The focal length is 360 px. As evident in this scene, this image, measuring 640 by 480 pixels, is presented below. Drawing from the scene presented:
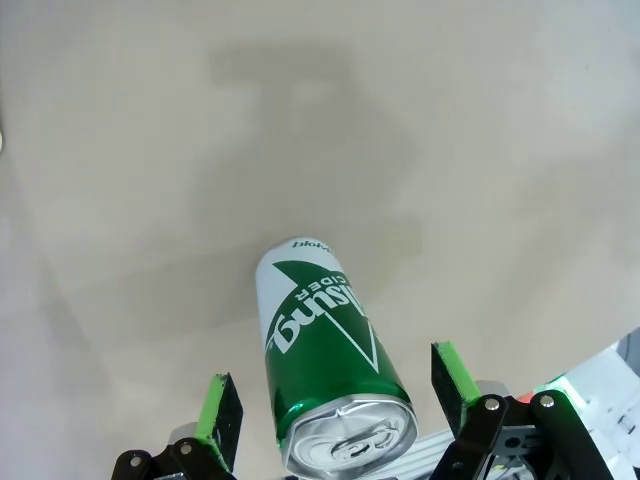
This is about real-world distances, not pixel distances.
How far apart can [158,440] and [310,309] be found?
218mm

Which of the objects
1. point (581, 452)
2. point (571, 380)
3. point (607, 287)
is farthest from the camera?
point (571, 380)

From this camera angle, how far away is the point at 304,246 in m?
0.20

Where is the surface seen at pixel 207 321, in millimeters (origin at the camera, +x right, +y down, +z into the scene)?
(-68, 47, 222)

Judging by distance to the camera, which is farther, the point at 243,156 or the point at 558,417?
the point at 243,156

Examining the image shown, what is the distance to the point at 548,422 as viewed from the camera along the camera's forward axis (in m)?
0.08

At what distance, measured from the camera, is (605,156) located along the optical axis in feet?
0.85

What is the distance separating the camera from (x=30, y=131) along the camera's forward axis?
152 mm

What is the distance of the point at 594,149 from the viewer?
0.25 metres

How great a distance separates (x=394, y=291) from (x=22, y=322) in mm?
265

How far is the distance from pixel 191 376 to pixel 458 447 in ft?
0.67

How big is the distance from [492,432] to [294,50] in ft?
0.62

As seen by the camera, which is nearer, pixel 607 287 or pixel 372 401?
pixel 372 401

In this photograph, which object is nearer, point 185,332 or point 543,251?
point 185,332

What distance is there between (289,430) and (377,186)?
0.16 m

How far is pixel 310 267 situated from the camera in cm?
16.9

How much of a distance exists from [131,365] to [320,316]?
0.17m

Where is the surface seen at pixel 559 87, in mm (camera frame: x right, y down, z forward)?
(193, -126, 219)

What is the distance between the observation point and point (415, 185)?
222 mm

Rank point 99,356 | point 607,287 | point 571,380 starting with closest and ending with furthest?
1. point 99,356
2. point 607,287
3. point 571,380

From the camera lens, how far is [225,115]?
0.18 meters

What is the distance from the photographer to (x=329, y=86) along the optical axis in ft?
0.61

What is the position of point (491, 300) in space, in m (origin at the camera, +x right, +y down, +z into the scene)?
(0.150, 0.044, 0.280)
